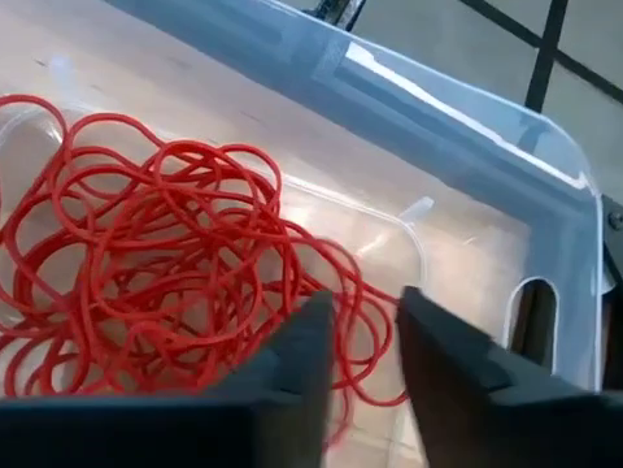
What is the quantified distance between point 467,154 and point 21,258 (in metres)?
0.176

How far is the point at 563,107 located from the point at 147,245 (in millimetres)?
1711

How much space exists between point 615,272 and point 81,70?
0.812ft

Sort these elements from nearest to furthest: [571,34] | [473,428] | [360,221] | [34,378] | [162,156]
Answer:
[473,428]
[34,378]
[162,156]
[360,221]
[571,34]

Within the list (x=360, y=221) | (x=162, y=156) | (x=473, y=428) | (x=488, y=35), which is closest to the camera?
(x=473, y=428)

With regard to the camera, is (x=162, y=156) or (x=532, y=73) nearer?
(x=162, y=156)

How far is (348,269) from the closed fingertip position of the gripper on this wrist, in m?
0.066

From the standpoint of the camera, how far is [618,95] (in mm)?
1578

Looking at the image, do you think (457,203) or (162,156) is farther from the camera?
(457,203)

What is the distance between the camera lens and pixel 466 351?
0.069 meters

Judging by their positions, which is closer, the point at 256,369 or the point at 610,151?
the point at 256,369

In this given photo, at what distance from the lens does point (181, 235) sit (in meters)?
0.154

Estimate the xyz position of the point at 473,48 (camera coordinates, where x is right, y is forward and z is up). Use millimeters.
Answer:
(560, 1427, 640)

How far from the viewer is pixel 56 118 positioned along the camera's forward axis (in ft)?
0.520

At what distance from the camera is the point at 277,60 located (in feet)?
0.583

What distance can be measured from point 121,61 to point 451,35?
1486 millimetres

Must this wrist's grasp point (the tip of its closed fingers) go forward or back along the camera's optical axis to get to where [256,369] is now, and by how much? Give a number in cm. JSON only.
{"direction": "back", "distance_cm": 4.4}

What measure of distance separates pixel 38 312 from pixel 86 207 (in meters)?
0.037

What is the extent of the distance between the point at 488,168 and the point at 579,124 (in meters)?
1.608

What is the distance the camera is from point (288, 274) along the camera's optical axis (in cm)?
15.9

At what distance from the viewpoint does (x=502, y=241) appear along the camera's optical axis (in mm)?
200

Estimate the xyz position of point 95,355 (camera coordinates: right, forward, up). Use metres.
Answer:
(-0.068, 0.134, -0.038)

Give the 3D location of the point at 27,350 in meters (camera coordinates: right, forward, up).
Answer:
(-0.091, 0.138, -0.037)

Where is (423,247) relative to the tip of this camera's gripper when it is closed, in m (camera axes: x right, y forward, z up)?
(0.035, 0.079, 0.012)

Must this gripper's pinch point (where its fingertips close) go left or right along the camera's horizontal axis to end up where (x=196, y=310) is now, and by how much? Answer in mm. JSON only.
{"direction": "left", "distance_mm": 56}

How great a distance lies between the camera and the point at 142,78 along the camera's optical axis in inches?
6.87

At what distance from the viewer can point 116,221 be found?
0.481 ft
